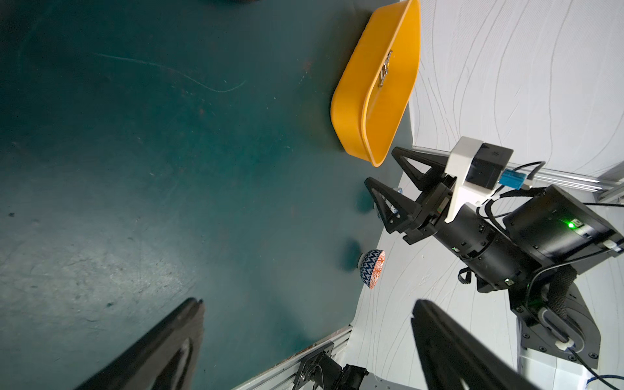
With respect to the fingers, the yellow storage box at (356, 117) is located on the right.
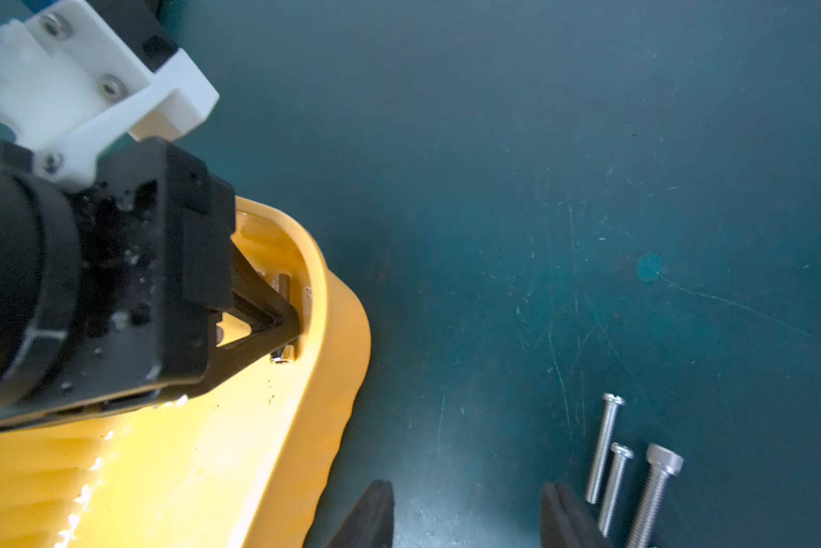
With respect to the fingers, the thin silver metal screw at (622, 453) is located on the right.
